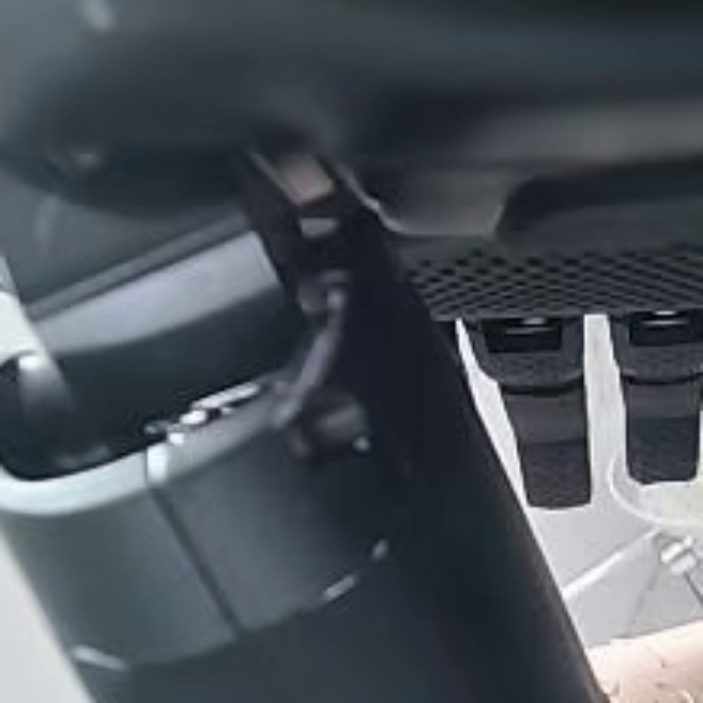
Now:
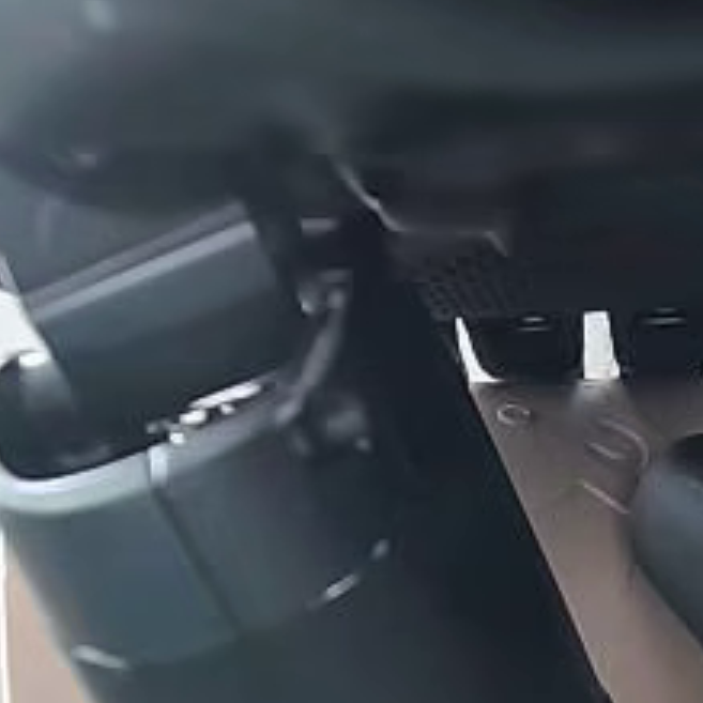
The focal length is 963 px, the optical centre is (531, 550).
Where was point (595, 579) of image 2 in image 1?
hidden
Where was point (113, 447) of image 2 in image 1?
on the gripper
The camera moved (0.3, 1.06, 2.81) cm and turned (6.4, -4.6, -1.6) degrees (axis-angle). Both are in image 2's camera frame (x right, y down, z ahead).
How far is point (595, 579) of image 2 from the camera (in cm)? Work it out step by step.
Match in image 1: hidden, so can't triangulate
Estimated depth ≈ 11.5 cm
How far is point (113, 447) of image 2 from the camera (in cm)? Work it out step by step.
Match in image 1: it moves with the camera, so can't triangulate
Estimated depth ≈ 6.2 cm
